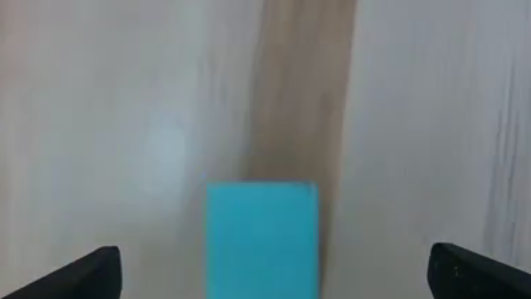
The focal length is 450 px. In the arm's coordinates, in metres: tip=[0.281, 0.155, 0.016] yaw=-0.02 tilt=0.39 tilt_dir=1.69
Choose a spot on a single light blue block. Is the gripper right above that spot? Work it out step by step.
Single light blue block: at (262, 298)
Going straight down, the gripper lands at: (274, 262)
Gap right in the picture ≈ -0.003 m
Gap up in the picture ≈ -0.009 m
Picture right, in the arm's axes = (cos(yaw), sin(yaw)) = (cos(-0.02), sin(-0.02)) = (1.000, -0.020)
Picture up, in the arm's axes = (-sin(yaw), cos(yaw)) = (0.020, 1.000)
Move = gap right × picture right + gap up × picture up = -0.003 × (1.000, -0.020) + (-0.009) × (0.020, 1.000) = (-0.003, -0.009) m
Goal = tip + move = (0.281, 0.155) + (-0.003, -0.009) = (0.278, 0.146) m
Length of the move = √((-0.003)² + (-0.009)²) = 0.009 m
Lined up (within 0.02 m)? 0.009 < 0.02, so yes
